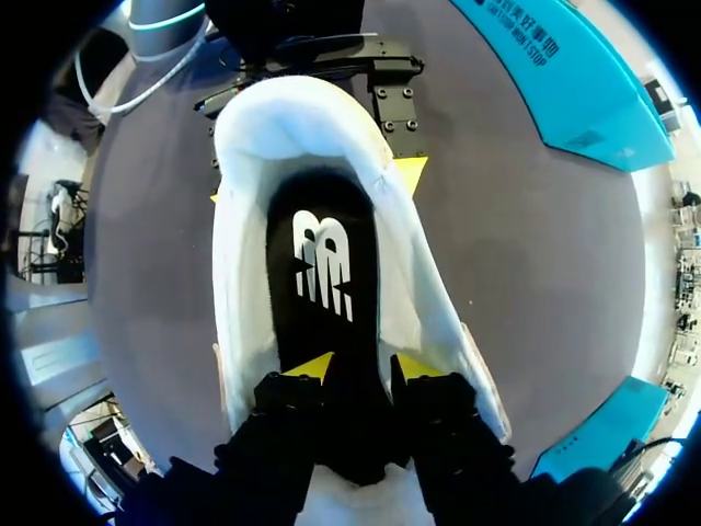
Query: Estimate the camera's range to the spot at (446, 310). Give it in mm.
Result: 84 mm
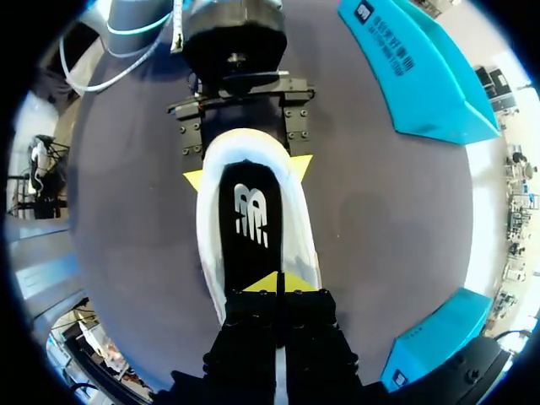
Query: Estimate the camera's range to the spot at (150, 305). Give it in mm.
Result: 184 mm
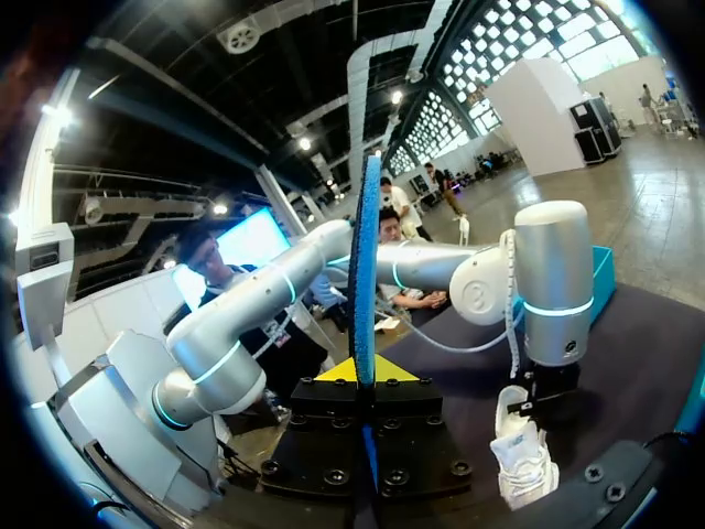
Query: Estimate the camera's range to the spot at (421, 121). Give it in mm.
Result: 6879 mm
